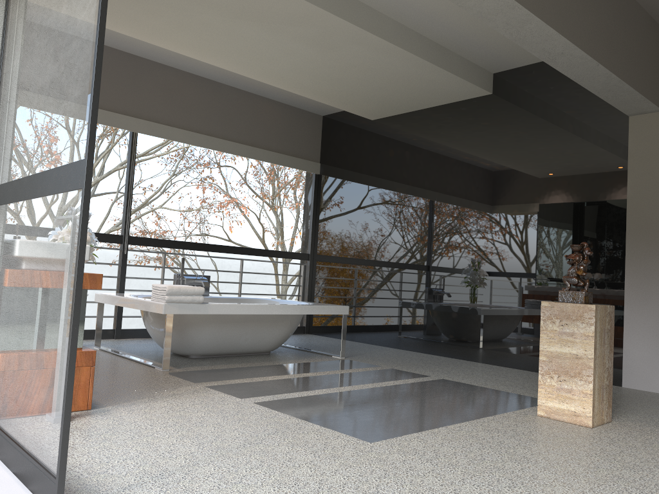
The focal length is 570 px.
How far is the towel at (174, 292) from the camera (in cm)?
445.0
